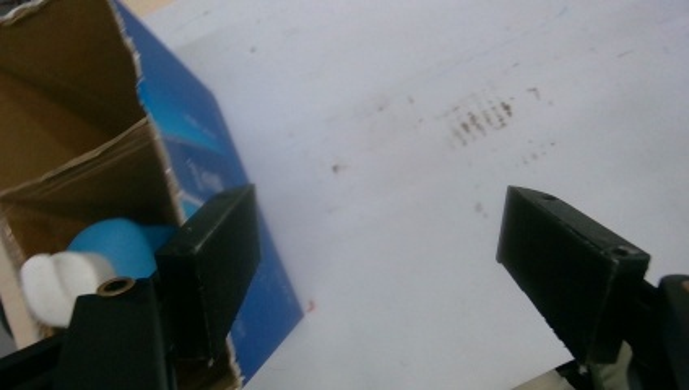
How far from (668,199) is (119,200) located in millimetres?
484

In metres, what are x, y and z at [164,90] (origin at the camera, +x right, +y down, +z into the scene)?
(-0.117, -0.069, 0.230)

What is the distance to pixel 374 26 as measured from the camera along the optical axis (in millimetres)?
365

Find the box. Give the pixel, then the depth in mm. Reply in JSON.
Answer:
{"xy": [203, 153], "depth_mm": 253}

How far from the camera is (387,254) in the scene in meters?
0.337

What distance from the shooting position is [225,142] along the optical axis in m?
0.325

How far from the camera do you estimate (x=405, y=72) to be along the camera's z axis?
357mm

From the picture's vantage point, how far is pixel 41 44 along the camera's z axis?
0.233 metres

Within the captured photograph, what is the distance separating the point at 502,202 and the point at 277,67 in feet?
0.866

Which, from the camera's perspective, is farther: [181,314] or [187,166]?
[187,166]

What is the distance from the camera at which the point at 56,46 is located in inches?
9.39

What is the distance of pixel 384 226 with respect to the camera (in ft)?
1.116

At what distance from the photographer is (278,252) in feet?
1.127

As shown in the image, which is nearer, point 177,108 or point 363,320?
point 177,108

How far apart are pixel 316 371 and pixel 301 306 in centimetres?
6.1

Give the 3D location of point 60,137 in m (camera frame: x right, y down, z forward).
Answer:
(-0.212, -0.043, 0.262)

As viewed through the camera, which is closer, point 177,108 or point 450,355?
point 177,108

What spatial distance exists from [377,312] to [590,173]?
0.244 meters
